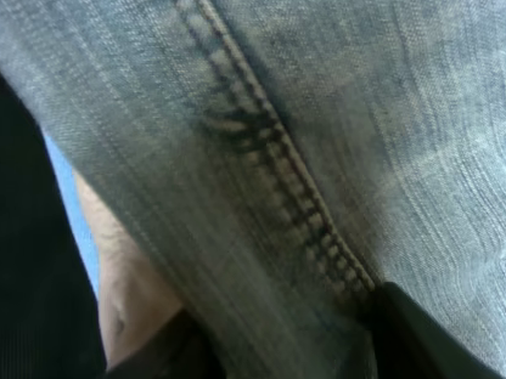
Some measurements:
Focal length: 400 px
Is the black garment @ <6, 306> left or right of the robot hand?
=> Left
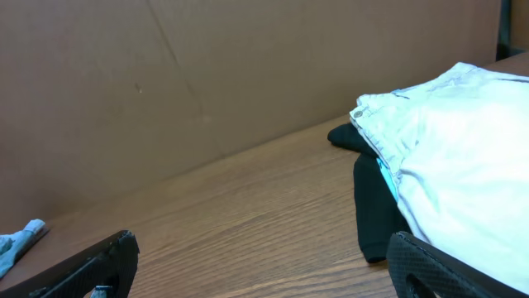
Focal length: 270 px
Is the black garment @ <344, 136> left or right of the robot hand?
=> Right
